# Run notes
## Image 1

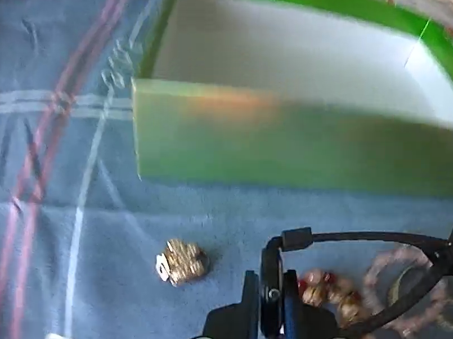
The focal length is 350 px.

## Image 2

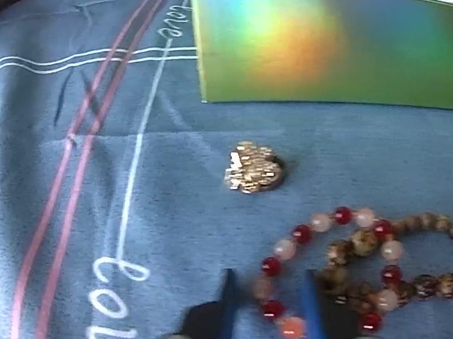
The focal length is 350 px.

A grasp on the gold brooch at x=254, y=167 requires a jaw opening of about 0.026 m.
